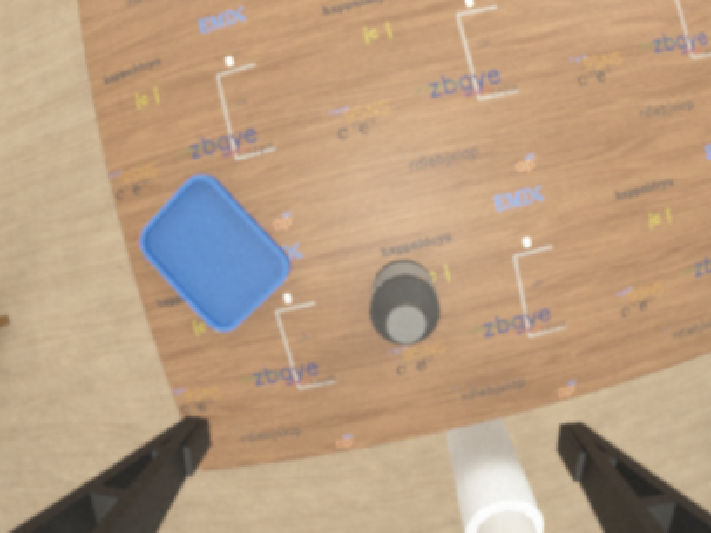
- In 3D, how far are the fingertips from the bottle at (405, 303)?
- 0.285 metres
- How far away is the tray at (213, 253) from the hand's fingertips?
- 0.430 metres
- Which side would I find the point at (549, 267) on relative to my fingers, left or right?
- right
